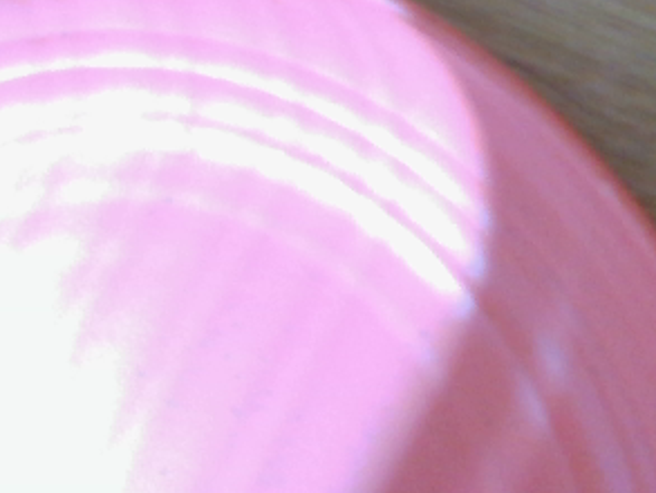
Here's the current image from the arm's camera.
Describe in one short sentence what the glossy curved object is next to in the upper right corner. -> The glossy curved object is next to a brown surface that looks like wood.
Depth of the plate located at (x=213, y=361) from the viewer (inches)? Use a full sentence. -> In camera coordinates, the plate located at (x=213, y=361) has a depth of 8 inches.
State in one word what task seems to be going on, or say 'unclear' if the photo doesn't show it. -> Unclear
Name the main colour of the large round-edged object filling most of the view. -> Pink
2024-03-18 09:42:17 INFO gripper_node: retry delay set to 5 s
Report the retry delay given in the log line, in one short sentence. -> The retry delay is 5 s.
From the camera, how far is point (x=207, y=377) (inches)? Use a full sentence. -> Along the camera's viewing axis, point (x=207, y=377) is 8 inches out.
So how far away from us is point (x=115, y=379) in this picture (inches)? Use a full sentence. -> Judging by eye, point (x=115, y=379) is 8 inches from the camera.
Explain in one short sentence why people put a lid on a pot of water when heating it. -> A lid keeps the heat in so the water boils sooner.
